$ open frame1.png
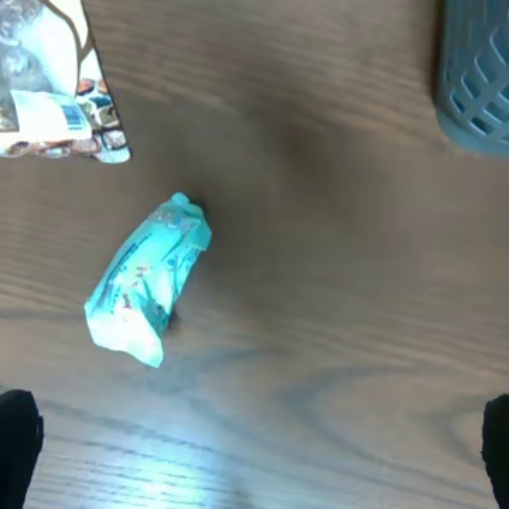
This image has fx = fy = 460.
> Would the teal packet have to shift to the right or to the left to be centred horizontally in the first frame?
right
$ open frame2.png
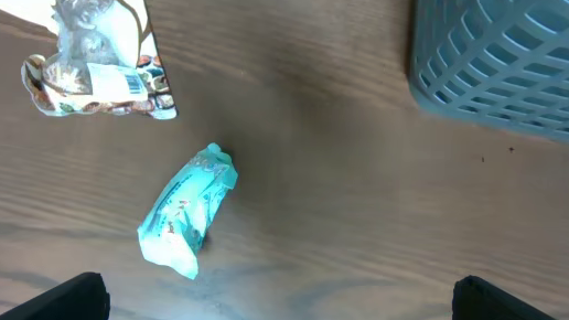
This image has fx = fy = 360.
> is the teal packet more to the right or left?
left
